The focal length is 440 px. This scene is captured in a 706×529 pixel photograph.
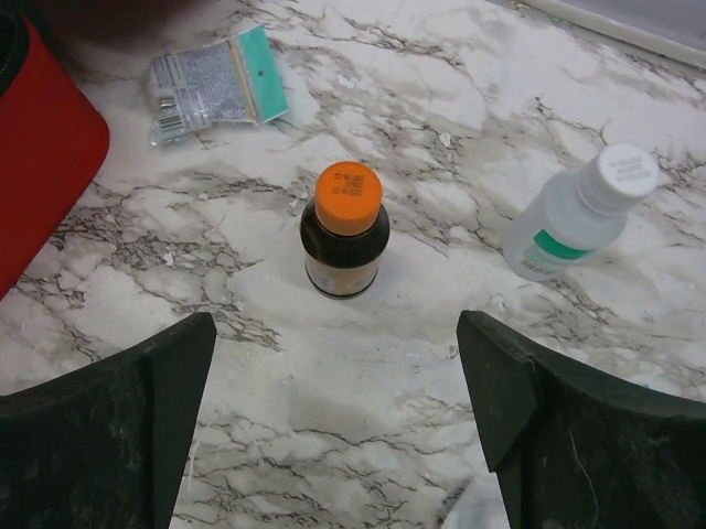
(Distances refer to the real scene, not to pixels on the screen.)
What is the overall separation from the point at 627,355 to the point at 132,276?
0.310m

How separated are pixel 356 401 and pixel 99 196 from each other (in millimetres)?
211

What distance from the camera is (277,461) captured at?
0.779 ft

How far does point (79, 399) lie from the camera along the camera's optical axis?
0.250 feet

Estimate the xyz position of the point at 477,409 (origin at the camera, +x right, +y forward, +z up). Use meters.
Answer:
(0.036, 0.129, -0.043)

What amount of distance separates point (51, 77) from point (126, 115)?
6.9 cm

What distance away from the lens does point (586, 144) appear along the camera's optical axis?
316 mm

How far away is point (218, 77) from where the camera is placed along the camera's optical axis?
29.5 centimetres

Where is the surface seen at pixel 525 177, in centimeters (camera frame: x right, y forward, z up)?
(12.0, 30.4, 6.2)

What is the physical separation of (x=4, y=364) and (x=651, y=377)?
1.256 ft

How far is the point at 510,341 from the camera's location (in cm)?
11.1

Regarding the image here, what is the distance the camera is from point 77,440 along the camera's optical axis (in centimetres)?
7.4

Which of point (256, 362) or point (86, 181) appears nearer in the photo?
point (256, 362)

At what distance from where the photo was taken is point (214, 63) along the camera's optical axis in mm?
299

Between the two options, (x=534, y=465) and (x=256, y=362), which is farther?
(x=256, y=362)

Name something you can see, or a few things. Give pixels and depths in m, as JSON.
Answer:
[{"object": "orange-capped bottle", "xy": [346, 231], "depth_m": 0.189}]

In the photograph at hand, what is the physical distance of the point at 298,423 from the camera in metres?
0.244
